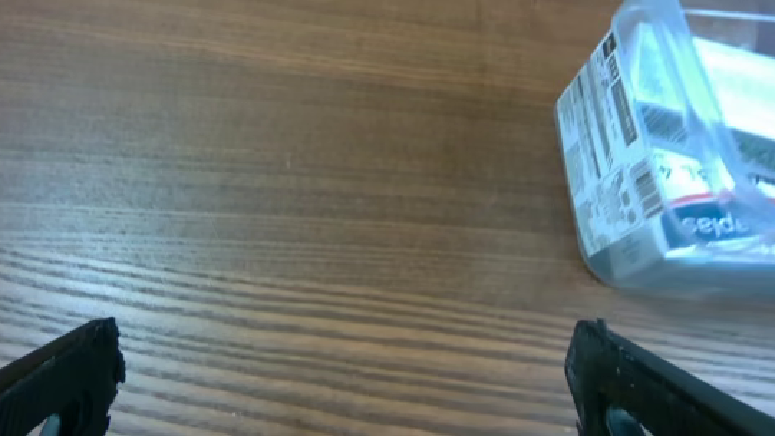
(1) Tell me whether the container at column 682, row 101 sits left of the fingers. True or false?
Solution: false
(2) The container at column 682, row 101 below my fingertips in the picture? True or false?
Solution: False.
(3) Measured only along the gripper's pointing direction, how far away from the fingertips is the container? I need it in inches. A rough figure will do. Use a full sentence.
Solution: Measured along the approach axis, the fingertips are short of the container by 3 inches.
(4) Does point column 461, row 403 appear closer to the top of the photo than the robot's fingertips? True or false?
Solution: False.
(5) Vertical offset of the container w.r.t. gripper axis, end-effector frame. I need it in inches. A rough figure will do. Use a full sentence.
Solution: In the tool frame, the up-or-down offset from the tool line to the container is 1 inch up.
